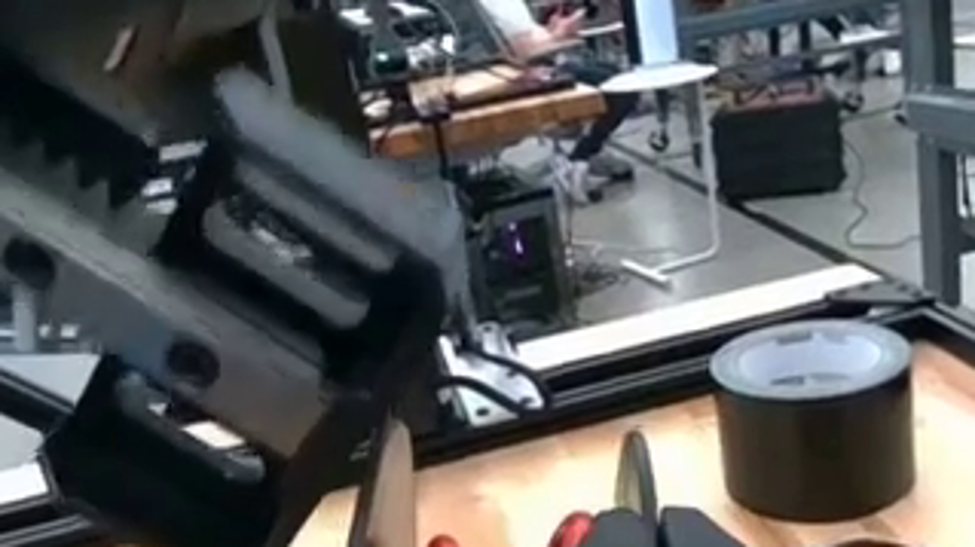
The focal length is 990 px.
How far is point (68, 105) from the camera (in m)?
0.113
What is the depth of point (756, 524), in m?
0.524
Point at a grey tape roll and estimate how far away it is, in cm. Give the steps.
Location: (817, 401)
Edges: (720, 428), (912, 415)
Size in the image = sqrt((912 - 720)^2 + (428 - 415)^2) = 192 px
Physical size ≈ 9.8 cm
Distance = focal length * physical size / size in the image = 990 * 9.8 / 192 = 50.5 cm
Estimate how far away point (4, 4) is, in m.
0.112
